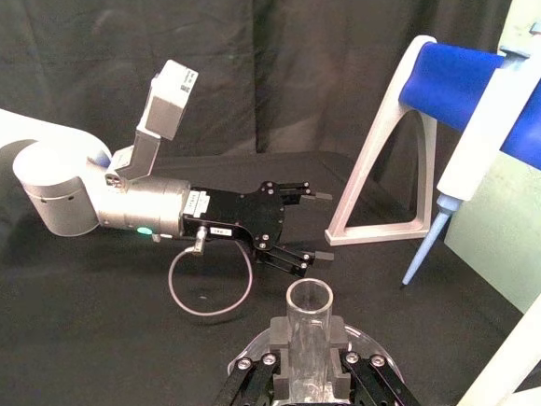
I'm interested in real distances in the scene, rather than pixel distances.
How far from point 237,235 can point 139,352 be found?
14.5 cm

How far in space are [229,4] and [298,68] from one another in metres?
0.174

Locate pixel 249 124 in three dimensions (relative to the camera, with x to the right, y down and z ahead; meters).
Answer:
(-0.043, -0.161, 0.760)

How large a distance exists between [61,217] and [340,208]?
336 millimetres

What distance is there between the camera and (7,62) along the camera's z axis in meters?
0.636

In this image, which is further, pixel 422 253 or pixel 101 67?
pixel 101 67

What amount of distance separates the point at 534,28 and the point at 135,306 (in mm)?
433

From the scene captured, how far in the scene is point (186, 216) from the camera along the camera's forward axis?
0.351 metres

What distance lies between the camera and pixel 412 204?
865 mm

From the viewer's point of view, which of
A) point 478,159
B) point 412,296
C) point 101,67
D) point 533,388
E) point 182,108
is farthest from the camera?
point 101,67

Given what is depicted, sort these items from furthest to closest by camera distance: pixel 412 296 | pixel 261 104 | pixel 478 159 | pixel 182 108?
pixel 261 104, pixel 412 296, pixel 478 159, pixel 182 108

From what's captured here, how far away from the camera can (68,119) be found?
0.696 meters

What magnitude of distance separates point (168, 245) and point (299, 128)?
42.6cm

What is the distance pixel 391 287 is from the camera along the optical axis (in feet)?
1.492

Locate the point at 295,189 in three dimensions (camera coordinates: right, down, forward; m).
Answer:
(0.027, -0.014, 0.401)

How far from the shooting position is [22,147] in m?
0.362

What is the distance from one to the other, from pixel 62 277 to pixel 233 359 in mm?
236

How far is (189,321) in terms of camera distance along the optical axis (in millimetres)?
384

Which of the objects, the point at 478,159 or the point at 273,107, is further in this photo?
the point at 273,107

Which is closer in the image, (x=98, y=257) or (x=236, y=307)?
(x=236, y=307)

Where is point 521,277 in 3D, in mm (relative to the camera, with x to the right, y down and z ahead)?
(527, 156, 748)

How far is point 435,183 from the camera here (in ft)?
2.690

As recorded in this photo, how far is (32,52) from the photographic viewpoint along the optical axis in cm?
63.4
